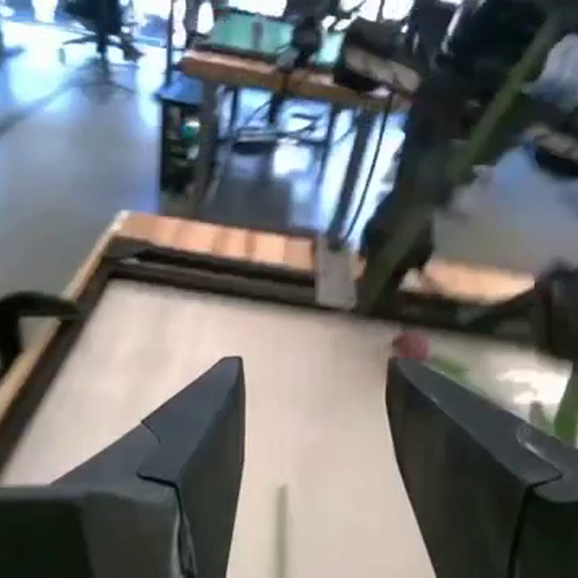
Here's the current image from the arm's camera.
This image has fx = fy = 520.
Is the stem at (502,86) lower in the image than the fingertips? no
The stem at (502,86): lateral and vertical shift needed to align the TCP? right: 14 centimeters; up: 7 centimeters
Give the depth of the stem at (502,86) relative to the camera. about 35 centimeters
